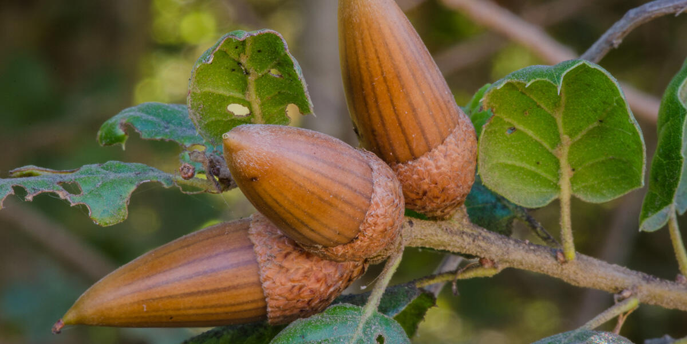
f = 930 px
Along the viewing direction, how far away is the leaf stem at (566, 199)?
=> 11.3 centimetres
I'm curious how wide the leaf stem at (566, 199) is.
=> 0.1 centimetres
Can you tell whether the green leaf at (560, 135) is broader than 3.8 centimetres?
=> no
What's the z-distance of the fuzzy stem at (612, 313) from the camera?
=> 10.7 centimetres
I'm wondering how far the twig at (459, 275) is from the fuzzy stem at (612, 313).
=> 1.8 centimetres
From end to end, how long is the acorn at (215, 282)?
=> 3.5 centimetres
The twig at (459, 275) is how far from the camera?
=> 11.2 centimetres
